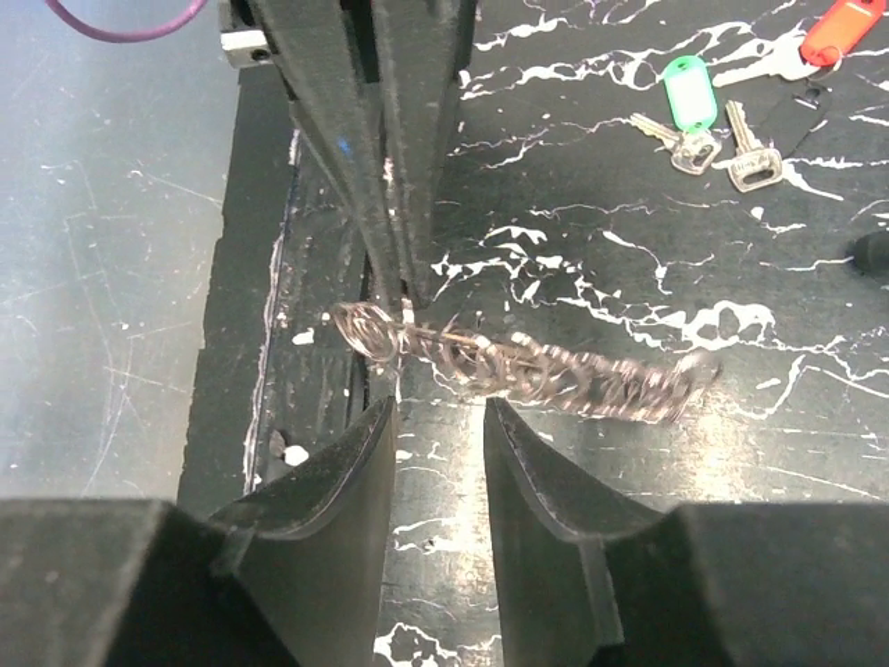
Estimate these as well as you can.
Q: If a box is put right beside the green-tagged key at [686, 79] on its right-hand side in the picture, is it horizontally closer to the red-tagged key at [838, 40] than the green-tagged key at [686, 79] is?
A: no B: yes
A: B
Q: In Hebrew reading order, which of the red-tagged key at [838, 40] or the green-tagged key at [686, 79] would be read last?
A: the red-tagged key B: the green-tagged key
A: B
